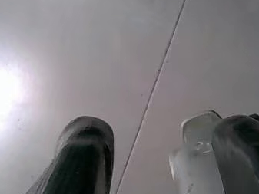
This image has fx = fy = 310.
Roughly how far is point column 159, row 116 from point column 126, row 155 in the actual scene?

The real-world distance between point column 159, row 116 and point column 126, row 155 is approximately 97 millimetres.

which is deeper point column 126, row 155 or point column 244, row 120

Depth comparison of point column 126, row 155 and point column 244, row 120: the farther is point column 126, row 155.

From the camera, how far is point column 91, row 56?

Point column 91, row 56 sits 566 millimetres from the camera.

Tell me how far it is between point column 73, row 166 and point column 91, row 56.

The segment joining point column 73, row 166 and point column 91, row 56 has a length of 509 millimetres.

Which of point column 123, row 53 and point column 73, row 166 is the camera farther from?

Between point column 123, row 53 and point column 73, row 166, the more distant from the lens is point column 123, row 53.

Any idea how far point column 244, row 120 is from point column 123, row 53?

The distance from point column 244, row 120 to point column 123, row 53 is 464 millimetres.

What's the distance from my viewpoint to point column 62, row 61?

The depth of point column 62, row 61 is 580 millimetres.

